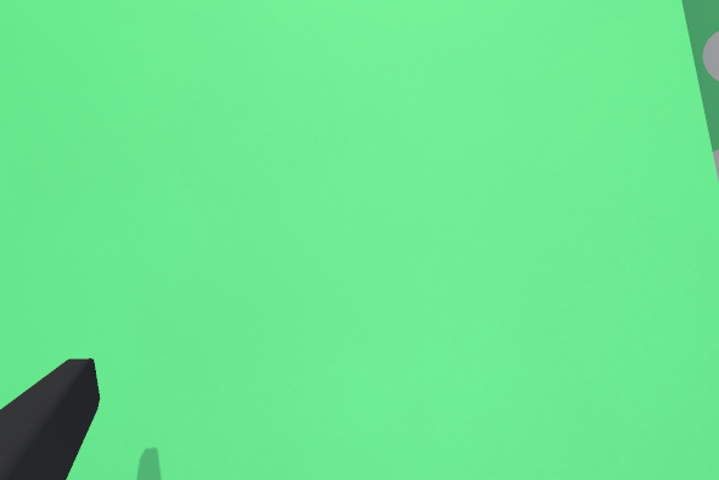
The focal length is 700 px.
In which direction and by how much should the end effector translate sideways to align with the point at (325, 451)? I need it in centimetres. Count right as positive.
-1.3
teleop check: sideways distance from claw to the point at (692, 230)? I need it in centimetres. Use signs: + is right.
4.2
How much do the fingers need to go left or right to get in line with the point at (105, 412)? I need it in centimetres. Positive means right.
-5.0
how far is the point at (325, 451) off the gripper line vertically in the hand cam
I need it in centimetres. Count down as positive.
1.9
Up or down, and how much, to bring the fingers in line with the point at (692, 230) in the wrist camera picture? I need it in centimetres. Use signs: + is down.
-1.6
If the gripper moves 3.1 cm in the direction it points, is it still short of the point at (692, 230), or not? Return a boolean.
False
